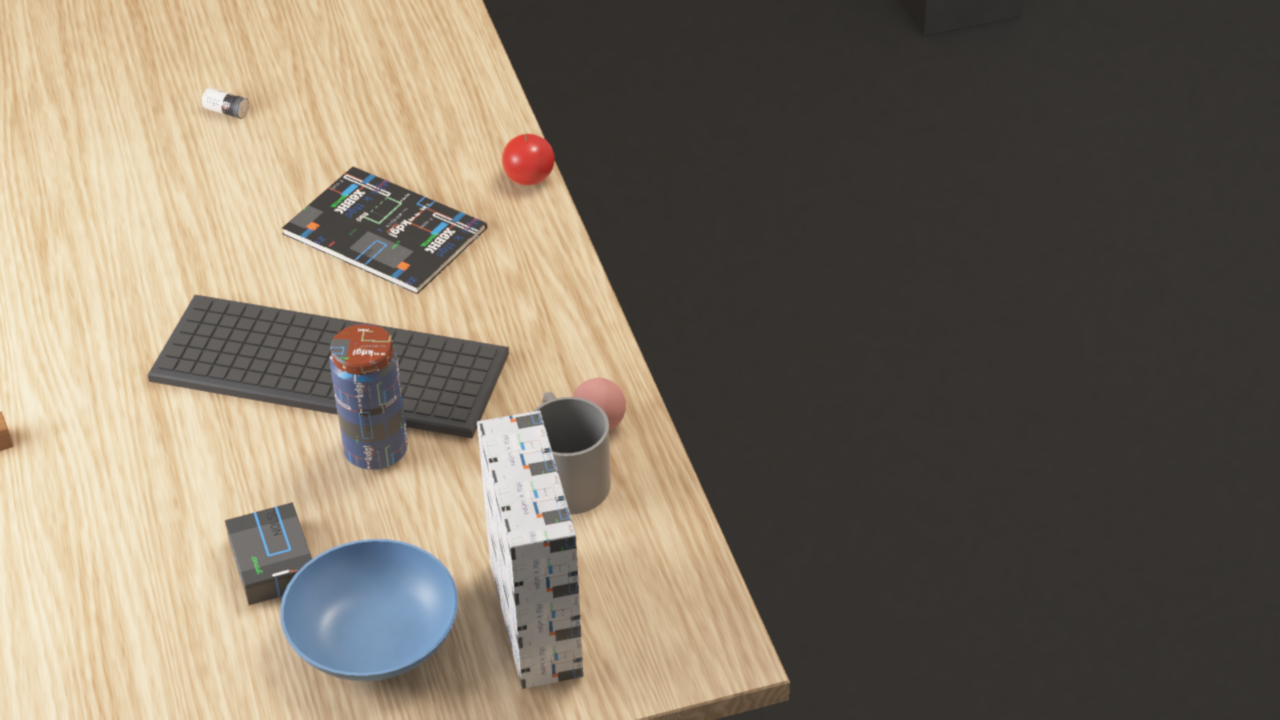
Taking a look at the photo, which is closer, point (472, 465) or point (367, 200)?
point (472, 465)

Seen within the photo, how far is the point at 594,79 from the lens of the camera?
3.892 metres

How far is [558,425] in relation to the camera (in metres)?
2.298

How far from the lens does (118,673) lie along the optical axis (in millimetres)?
2141

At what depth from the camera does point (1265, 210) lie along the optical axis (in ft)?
11.871

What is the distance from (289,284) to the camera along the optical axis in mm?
2531

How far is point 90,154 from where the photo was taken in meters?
2.702

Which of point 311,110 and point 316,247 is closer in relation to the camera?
point 316,247

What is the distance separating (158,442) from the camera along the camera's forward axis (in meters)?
2.358

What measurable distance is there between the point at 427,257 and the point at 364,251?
0.236 ft

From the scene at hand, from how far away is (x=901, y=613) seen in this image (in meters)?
3.037

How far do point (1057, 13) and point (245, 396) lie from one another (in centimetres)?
207.8

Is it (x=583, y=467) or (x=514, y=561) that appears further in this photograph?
(x=583, y=467)

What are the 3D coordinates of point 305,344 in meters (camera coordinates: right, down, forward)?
(-0.355, -0.016, 2.436)

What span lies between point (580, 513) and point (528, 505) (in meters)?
0.264

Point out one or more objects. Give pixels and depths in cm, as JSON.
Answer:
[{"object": "box", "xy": [267, 550], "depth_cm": 220.9}, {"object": "bowl", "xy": [369, 609], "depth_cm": 218.7}]

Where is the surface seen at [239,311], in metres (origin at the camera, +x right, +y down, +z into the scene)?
(-0.432, -0.052, 2.475)

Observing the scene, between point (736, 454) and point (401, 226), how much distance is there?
32.73 inches
